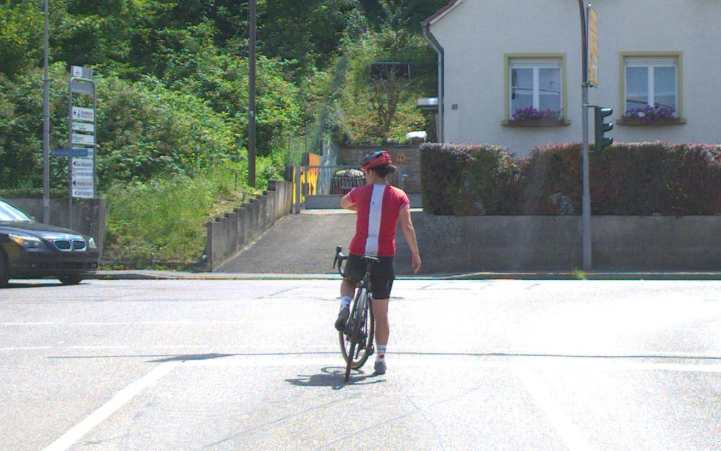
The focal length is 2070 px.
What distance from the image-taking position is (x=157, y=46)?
211ft

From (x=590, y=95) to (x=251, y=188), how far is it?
7.91 m

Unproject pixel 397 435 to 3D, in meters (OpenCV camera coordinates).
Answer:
(0.21, 1.20, 11.85)

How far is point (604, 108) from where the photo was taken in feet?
150

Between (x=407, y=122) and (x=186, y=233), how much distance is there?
2202 cm

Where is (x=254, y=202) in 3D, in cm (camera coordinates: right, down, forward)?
(-230, -49, 4482)

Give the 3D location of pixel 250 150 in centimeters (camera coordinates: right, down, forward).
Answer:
(-299, -204, 5628)

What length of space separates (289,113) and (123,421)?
150 feet

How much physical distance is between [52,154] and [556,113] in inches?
434

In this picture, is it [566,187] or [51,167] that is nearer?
[566,187]

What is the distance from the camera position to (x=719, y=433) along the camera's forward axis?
476 inches

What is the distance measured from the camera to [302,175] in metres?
51.2

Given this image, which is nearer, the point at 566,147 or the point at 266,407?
the point at 266,407

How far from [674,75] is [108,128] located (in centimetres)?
1273

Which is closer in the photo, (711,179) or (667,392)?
(667,392)

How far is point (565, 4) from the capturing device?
45.8m

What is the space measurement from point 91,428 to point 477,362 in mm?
4982

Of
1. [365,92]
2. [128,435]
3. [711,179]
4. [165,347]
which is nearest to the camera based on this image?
[128,435]

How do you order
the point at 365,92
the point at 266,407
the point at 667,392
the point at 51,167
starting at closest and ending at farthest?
the point at 266,407 → the point at 667,392 → the point at 51,167 → the point at 365,92

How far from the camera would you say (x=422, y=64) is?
68.2 metres

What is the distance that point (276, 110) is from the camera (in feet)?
186

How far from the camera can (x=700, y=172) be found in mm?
40152

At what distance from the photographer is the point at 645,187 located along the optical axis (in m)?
40.2
